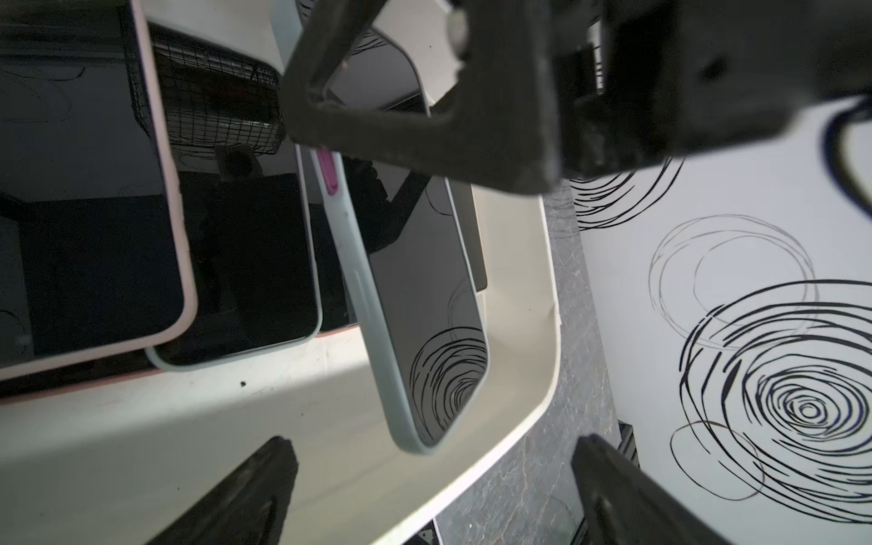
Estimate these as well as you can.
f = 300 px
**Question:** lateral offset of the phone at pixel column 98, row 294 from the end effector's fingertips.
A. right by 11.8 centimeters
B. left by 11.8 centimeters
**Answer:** B.

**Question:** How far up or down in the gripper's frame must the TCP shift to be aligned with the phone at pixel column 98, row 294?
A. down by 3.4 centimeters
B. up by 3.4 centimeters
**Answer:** B.

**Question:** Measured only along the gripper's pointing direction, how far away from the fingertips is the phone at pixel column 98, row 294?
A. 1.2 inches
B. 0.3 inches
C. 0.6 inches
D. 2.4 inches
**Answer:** A.

